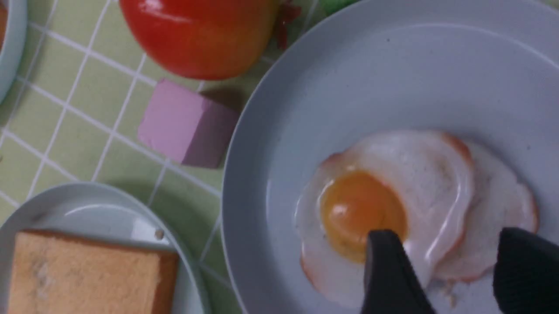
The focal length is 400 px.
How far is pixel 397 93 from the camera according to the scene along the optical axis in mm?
199

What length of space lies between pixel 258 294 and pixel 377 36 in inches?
5.79

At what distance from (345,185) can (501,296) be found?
87 mm

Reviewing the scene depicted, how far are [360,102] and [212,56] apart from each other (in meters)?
0.078

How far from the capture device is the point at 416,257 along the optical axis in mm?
177

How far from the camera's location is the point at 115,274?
230 mm

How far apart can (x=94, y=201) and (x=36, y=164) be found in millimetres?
70

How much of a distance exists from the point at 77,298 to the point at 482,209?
0.228 metres

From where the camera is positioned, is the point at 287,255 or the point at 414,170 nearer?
the point at 414,170

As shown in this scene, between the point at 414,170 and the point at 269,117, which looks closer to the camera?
the point at 414,170

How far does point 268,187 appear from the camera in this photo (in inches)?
8.62

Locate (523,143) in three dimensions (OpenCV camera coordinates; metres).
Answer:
(0.105, -0.009, 0.178)

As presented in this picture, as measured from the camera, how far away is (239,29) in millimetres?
184

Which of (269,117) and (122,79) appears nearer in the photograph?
(269,117)

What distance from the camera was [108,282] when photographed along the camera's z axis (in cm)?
23.1

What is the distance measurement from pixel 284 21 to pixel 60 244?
19.2 cm

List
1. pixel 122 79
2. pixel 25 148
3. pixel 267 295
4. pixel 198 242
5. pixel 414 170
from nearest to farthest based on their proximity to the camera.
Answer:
pixel 414 170 < pixel 267 295 < pixel 198 242 < pixel 122 79 < pixel 25 148

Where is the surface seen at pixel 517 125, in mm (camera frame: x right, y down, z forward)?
(103, -17, 179)

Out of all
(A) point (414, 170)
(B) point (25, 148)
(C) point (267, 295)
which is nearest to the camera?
(A) point (414, 170)

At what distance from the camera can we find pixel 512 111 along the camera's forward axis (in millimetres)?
180

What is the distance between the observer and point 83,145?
0.905 feet

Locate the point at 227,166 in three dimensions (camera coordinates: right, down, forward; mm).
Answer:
(-33, 1, 212)

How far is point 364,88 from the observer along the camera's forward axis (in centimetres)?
20.6
